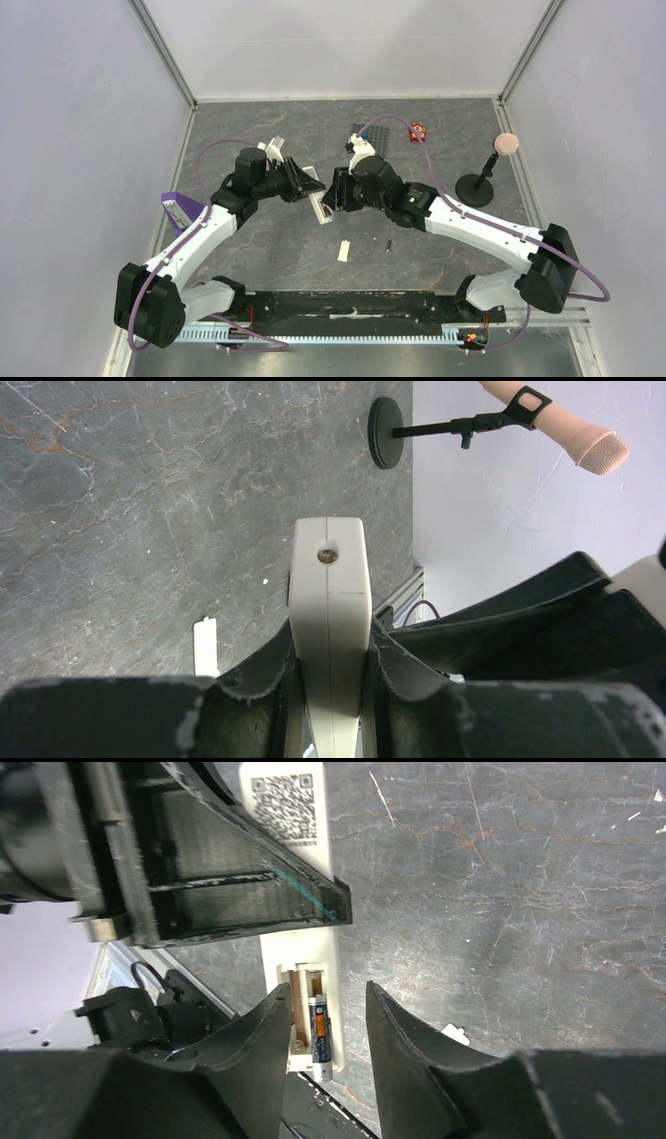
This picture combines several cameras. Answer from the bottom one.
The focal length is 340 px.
is it lined up with the remote located at 300,944 within 3 cm or not
Yes
What's the depth to the remote located at 300,944?
I'd estimate 15.7 cm.
